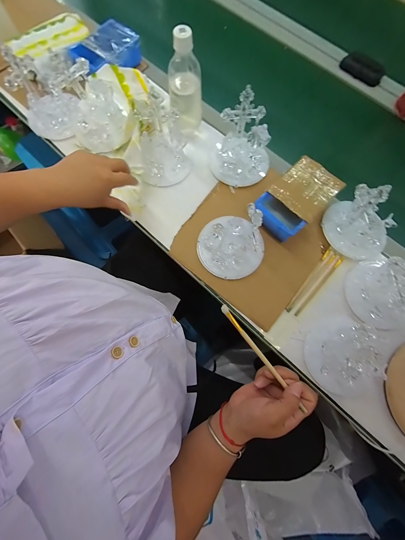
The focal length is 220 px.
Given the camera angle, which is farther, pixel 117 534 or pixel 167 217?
pixel 167 217

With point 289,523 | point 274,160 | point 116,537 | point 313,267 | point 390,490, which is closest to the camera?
point 116,537

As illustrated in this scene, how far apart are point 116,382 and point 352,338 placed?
0.383m

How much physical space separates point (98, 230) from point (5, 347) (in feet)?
3.198

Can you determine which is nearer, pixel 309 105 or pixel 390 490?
pixel 309 105

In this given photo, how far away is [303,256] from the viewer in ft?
1.448

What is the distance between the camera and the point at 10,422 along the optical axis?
0.152 meters

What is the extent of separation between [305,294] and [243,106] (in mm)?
374

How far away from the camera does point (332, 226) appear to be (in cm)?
45.3

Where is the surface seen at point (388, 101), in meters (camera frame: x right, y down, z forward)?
(0.471, -0.427, 0.562)

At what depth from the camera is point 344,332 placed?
0.388 m

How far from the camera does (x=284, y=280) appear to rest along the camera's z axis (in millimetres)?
427

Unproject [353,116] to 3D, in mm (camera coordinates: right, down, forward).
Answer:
(421, -426, 618)

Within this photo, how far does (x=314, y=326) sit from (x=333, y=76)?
67.9 centimetres

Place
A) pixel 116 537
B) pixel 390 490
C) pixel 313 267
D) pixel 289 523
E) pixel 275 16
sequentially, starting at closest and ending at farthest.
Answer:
pixel 116 537, pixel 313 267, pixel 275 16, pixel 289 523, pixel 390 490

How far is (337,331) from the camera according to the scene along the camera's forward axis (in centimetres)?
39.2

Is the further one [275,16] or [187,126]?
[275,16]

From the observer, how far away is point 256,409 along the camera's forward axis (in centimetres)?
27.3

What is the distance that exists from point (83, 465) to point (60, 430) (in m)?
0.033

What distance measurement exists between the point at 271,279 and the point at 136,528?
0.369 metres

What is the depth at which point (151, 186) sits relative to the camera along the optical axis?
0.482 m

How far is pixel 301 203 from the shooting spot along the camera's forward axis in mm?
415

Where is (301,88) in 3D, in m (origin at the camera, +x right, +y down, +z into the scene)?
(0.293, -0.538, 0.662)
